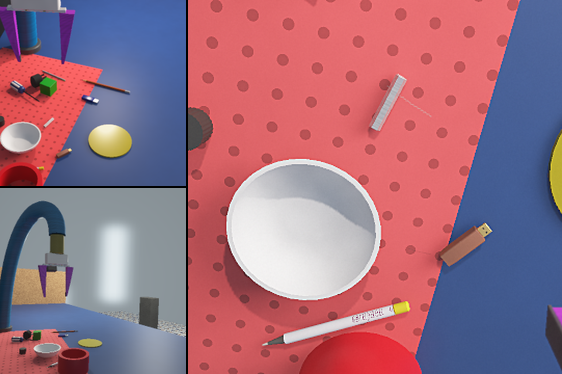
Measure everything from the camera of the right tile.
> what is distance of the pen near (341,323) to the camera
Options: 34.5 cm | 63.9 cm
34.5 cm
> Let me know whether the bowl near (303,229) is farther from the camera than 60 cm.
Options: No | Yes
No
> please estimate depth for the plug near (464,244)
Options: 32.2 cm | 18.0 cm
32.2 cm
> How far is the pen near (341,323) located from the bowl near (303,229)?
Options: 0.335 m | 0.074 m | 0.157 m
0.074 m
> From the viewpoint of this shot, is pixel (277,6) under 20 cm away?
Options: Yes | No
No
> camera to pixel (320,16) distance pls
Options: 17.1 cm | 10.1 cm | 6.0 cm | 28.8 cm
28.8 cm
